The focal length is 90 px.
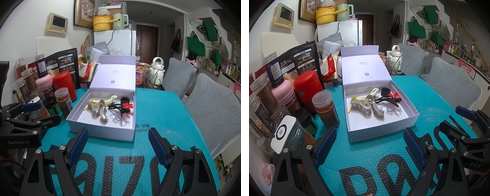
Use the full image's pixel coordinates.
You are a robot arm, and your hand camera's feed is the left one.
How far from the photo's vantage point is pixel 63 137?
10.51 inches

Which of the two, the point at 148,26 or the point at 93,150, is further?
the point at 148,26

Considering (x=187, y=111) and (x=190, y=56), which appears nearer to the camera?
(x=187, y=111)

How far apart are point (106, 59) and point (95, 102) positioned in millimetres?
311

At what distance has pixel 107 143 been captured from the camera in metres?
0.264

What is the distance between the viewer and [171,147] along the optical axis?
0.073 meters

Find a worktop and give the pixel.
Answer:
(173,120)

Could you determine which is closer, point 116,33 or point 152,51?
point 116,33

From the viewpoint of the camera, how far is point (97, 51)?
0.586 m

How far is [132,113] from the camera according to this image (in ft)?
1.211

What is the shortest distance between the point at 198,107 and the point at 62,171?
601mm

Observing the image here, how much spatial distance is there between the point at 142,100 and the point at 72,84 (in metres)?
0.358

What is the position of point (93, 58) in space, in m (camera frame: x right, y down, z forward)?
(-0.187, -0.328, 0.617)

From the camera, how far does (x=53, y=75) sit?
1.309 ft

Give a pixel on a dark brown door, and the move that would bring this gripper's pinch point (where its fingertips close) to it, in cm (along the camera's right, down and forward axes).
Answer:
(146, 42), offset (117.1, -252.4, 295.6)

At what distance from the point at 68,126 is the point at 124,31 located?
1.084 meters

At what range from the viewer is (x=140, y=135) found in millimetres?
286

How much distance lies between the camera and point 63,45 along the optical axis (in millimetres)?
516

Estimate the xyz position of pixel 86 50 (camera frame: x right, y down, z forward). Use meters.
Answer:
(-0.260, -0.429, 0.647)

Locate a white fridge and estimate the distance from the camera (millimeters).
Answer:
[119,42], 915 millimeters

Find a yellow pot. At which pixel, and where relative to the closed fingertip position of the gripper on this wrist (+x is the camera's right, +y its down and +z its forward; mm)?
(101,23), offset (-201, -935, 629)
